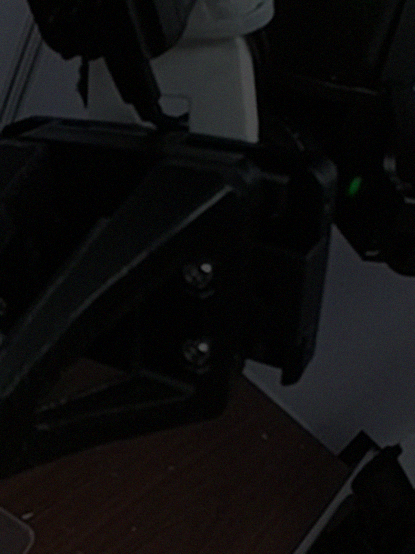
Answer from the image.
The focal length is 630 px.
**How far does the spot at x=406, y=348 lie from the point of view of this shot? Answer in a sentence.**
It's 28.5 inches away.

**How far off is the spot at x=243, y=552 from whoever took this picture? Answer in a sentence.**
It's 21.0 inches away.

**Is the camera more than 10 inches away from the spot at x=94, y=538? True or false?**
true

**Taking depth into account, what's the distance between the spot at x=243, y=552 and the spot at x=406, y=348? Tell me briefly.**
Best guess: 12.8 inches.

